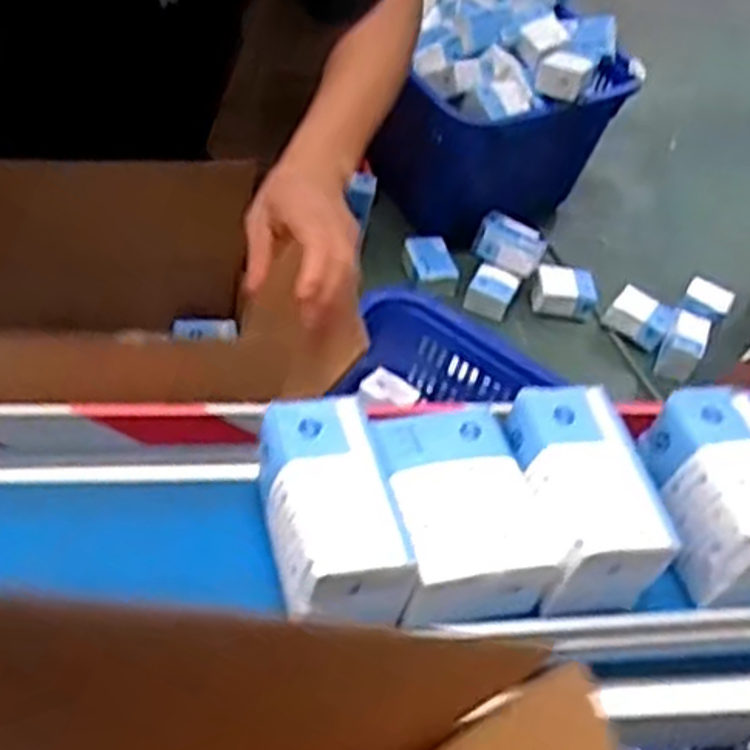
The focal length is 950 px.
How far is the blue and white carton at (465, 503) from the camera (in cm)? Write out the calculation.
Opposite edges: (453, 410), (487, 619)
True size ≈ 13.5 cm
Size in pixels = √((487 - 453)² + (619 - 410)²) = 212 px
Depth = focal length × true size / size in pixels = 950 × 13.5 / 212 = 60.5 cm
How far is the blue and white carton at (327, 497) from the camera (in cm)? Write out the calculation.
Opposite edges: (307, 400), (364, 625)
True size ≈ 14.1 cm
Size in pixels = √((364 - 307)² + (625 - 400)²) = 232 px
Depth = focal length × true size / size in pixels = 950 × 14.1 / 232 = 57.7 cm
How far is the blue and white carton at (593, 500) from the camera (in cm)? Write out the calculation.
Opposite edges: (575, 386), (615, 612)
True size ≈ 14.6 cm
Size in pixels = √((615 - 575)² + (612 - 386)²) = 230 px
Depth = focal length × true size / size in pixels = 950 × 14.6 / 230 = 60.3 cm
